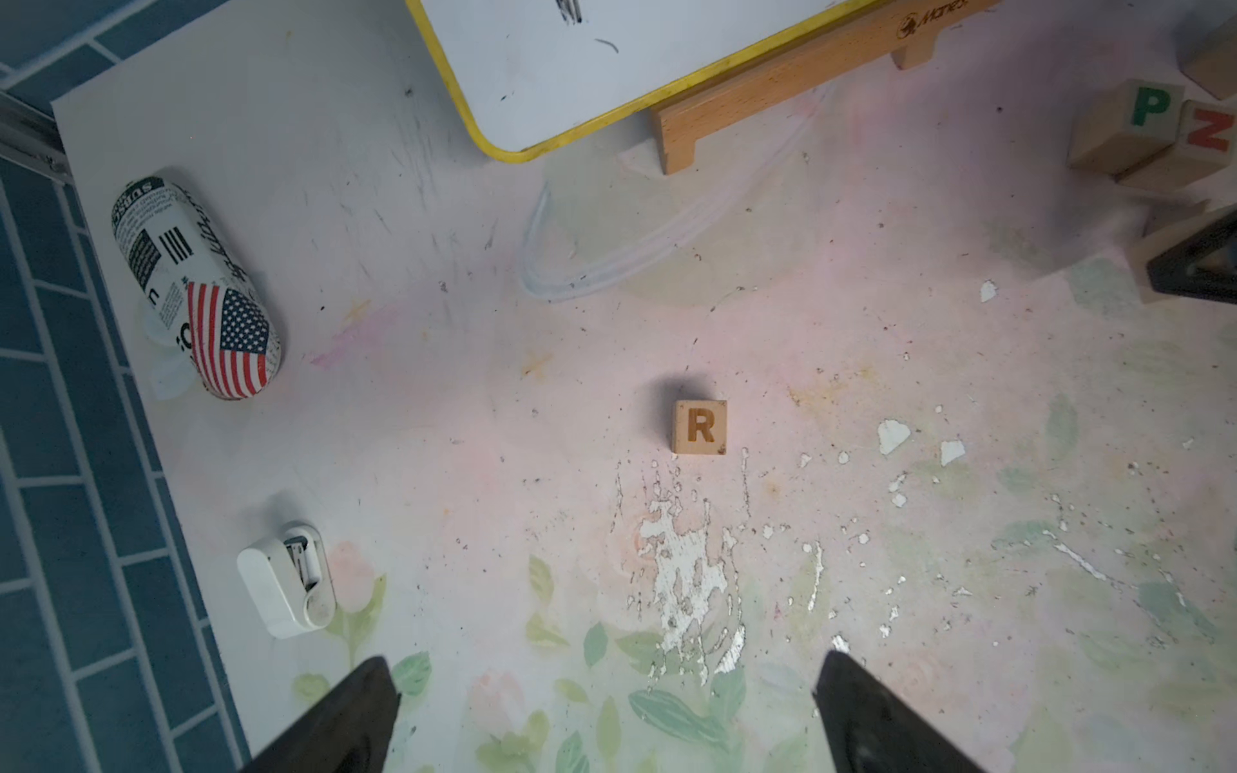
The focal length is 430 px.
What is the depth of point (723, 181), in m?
0.280
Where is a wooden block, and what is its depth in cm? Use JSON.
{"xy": [698, 414], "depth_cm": 25.1}
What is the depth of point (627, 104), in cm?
23.3
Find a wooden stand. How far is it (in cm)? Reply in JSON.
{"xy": [895, 28], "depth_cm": 22.1}
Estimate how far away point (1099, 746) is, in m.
0.252
